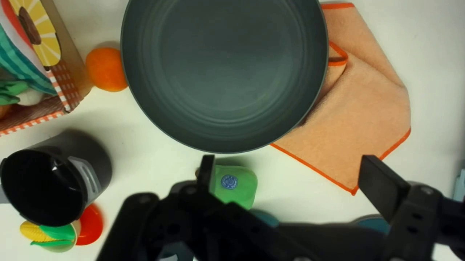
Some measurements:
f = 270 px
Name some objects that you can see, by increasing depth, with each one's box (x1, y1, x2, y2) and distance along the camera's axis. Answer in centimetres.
- fruit print box: [0, 0, 92, 136], 25.1 cm
- orange fruit: [86, 47, 128, 92], 32.6 cm
- dark gray pan: [121, 0, 328, 153], 36.0 cm
- orange cloth: [272, 3, 411, 195], 36.0 cm
- black pot: [0, 130, 112, 227], 40.8 cm
- red toy tomato: [76, 203, 103, 245], 44.0 cm

